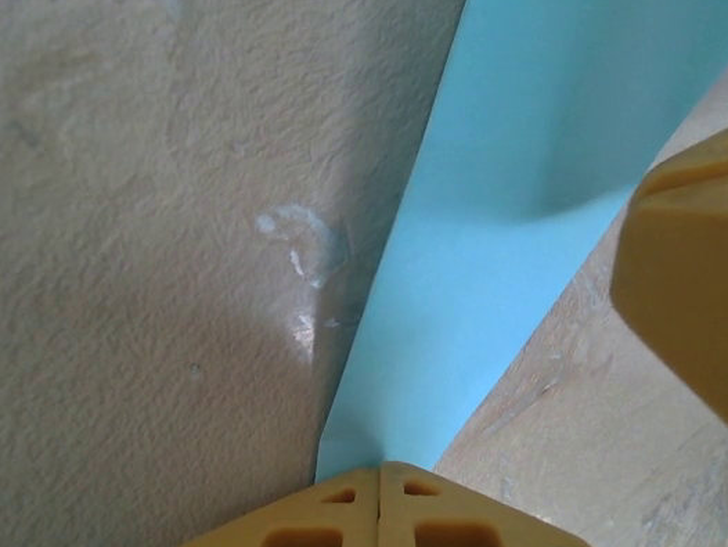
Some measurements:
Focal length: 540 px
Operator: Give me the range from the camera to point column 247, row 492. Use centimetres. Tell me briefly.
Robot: From where the picture was taken, point column 247, row 492 is about 7.9 cm away.
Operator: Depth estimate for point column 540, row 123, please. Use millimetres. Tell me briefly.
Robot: The z-distance from the camera to point column 540, row 123 is 93 mm.
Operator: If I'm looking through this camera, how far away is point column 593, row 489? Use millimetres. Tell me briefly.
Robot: In this image, the depth of point column 593, row 489 is roughly 143 mm.
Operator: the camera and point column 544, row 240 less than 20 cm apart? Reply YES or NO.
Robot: YES.
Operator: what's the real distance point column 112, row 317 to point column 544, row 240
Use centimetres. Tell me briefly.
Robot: A string stretched from point column 112, row 317 to point column 544, row 240 would measure 7.6 cm.
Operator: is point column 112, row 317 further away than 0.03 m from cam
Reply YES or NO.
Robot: YES.
